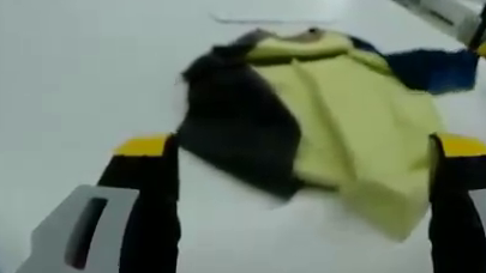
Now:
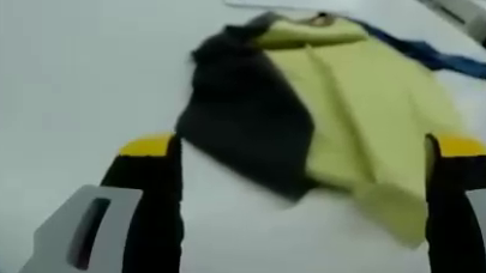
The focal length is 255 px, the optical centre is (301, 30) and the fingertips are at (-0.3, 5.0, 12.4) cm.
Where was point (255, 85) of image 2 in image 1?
[243, 97]
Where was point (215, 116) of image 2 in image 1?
[206, 125]
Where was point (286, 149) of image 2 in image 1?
[275, 153]
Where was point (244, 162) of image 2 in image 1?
[236, 166]
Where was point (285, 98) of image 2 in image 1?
[272, 107]
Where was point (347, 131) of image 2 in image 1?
[331, 136]
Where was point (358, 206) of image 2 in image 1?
[344, 204]
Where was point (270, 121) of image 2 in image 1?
[259, 129]
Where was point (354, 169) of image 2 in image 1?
[339, 170]
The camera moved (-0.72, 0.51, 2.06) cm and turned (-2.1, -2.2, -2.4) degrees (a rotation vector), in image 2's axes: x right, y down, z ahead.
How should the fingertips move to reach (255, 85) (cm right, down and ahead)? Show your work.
Same point in image 1: (243, 97)
Lens distortion: small
Without the rotation = (243, 97) rotated by (2.1, 2.2, 2.4) degrees = (251, 84)
Shift in x = 251 − 255 = -4 px, too small to triangulate
Depth ≈ 22.7 cm
Right of the camera ≈ -4.3 cm
Down from the camera ≈ 5.0 cm
Offset = (right, down, depth) − fingertips = (-4.3, 5.0, 22.7) − (-0.3, 5.0, 12.4) = (-4.0, 0.0, 10.3) cm
If I closed now, would that point be between the fingertips? no
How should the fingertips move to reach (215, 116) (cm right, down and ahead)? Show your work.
Same point in image 1: (206, 125)
Lens distortion: too large to triangulate
Depth ≈ 20.0 cm
Right of the camera ≈ -7.4 cm
Down from the camera ≈ 7.4 cm
Offset = (right, down, depth) − fingertips = (-7.4, 7.4, 20.0) − (-0.3, 5.0, 12.4) = (-7.1, 2.4, 7.6) cm
If I closed now, would that point be between the fingertips? no
